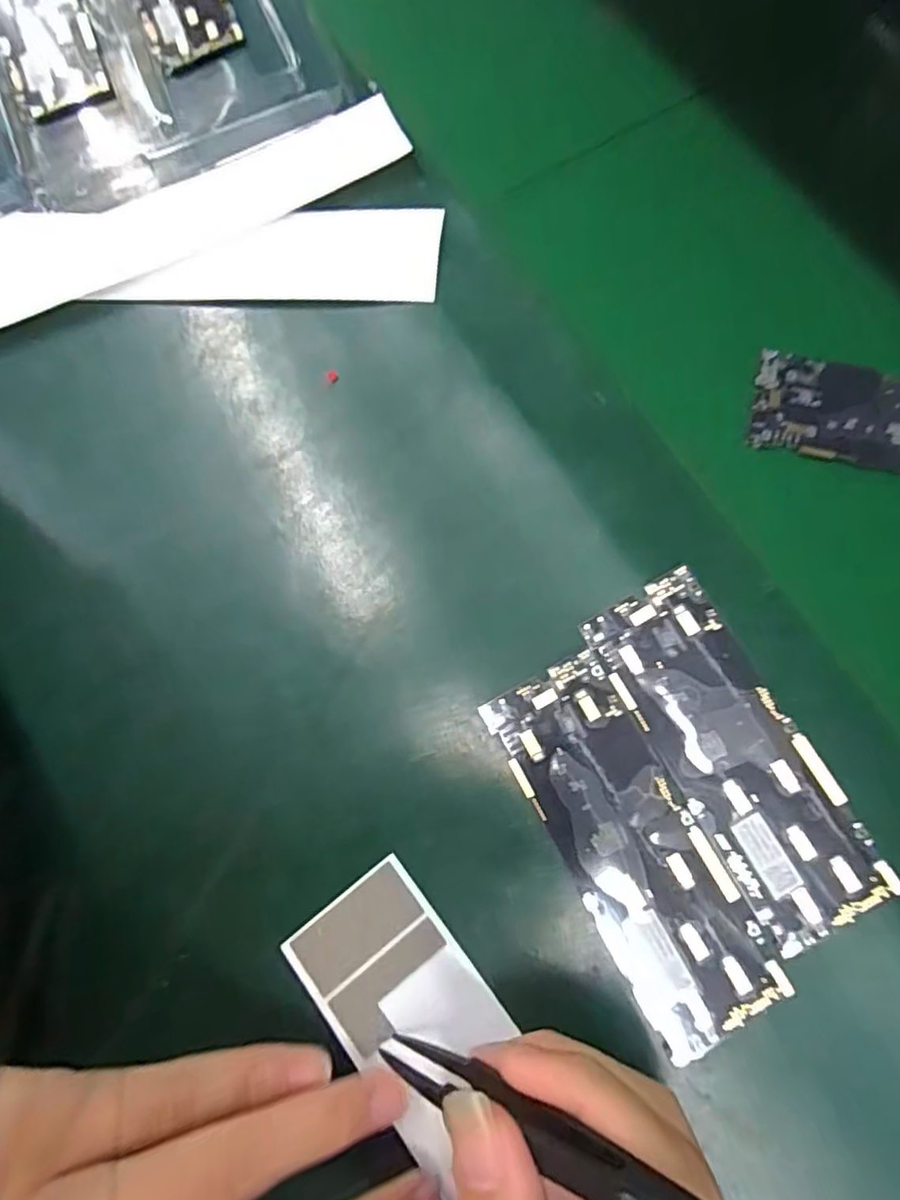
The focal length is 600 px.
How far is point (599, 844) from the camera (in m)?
0.20
